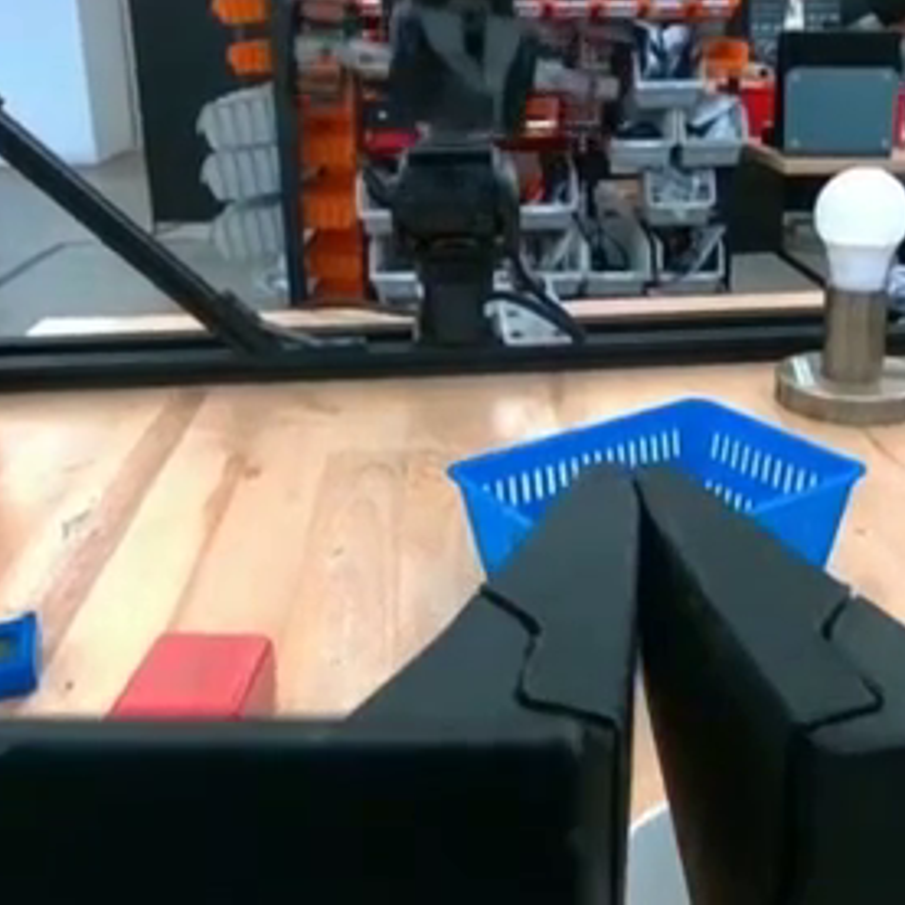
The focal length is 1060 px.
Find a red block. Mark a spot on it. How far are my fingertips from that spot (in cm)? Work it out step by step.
Where the fingertips would meet: at (627, 502), depth: about 10.9 cm
Red block: at (204, 677), depth: about 36.8 cm
Forward = object depth - fingertip depth = 36.8 - 10.9 = 25.9 cm
Right of the fingertips: about -12.2 cm
Down from the fingertips: about 10.5 cm
Distance = sqrt(forward^2 + right^2 + down^2) = sqrt(25.9^2 + (-12.2)^2 + 10.5^2) = 30.5 cm
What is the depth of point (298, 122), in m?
2.460
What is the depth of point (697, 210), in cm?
224.4
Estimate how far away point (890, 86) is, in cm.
215.6
